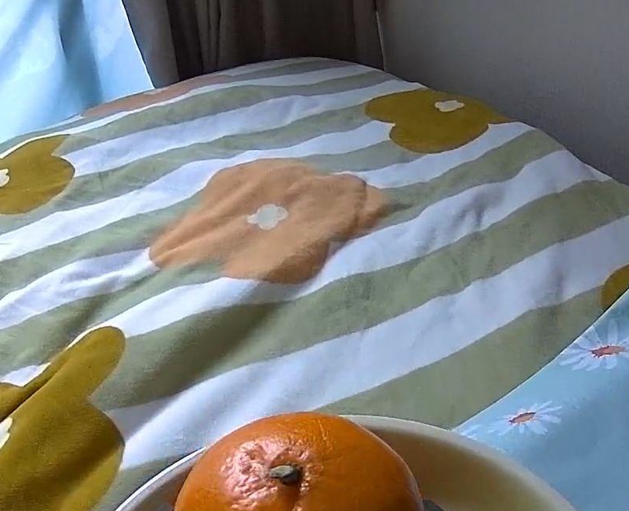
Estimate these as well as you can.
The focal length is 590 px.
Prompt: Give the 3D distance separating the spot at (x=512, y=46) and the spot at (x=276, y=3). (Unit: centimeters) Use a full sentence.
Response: A string stretched from the spot at (x=512, y=46) to the spot at (x=276, y=3) would measure 54.7 centimeters.

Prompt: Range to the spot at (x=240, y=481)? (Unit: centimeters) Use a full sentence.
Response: From the lens, the spot at (x=240, y=481) is about 11.1 centimeters away.

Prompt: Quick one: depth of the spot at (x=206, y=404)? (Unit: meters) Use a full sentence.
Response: From the lens, the spot at (x=206, y=404) is about 0.496 meters away.

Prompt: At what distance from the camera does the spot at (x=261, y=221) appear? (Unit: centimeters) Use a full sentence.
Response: Measured from the camera, the spot at (x=261, y=221) is 71.8 centimeters away.

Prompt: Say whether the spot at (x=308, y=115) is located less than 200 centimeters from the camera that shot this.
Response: Yes

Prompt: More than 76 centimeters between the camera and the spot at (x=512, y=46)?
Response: Yes

